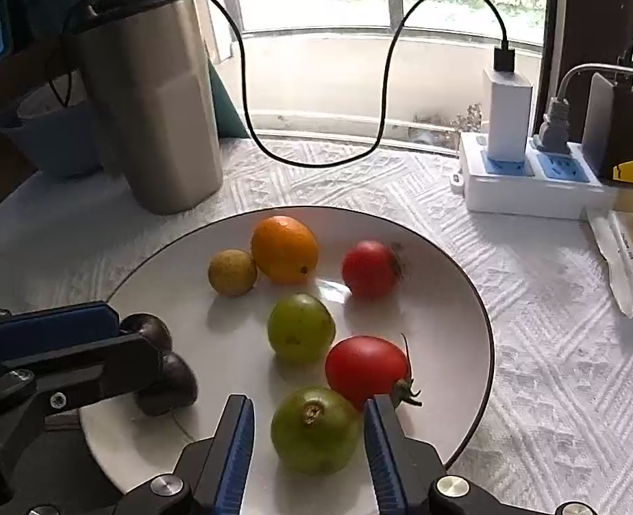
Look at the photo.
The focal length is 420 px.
Which sits in front relative to the camera, the green fruit at [314, 438] or the plate at [451, 284]?
A. the plate
B. the green fruit
-> B
Am I right that the point at [12, 461] is closer to the camera than the point at [242, 196], or not?
A. No
B. Yes
-> B
For this image, is the point at [11, 63] less than 10 centimetres away from the camera?
A. No
B. Yes
-> A
Find the depth of the point at [40, 280].
A. 61.5 centimetres
B. 25.6 centimetres
C. 39.7 centimetres
D. 16.5 centimetres
-> B
Which is nearest the camera out of the point at [133, 3] and the point at [457, 36]?
A. the point at [133, 3]
B. the point at [457, 36]
-> A
For the log: distance between the point at [40, 280] and the green fruit at [314, 438]?
A. 2.3 centimetres
B. 5.1 centimetres
C. 24.0 centimetres
D. 11.0 centimetres
-> C
depth from camera for the point at [442, 243]
A. 38.1 centimetres
B. 15.5 centimetres
C. 24.3 centimetres
-> C
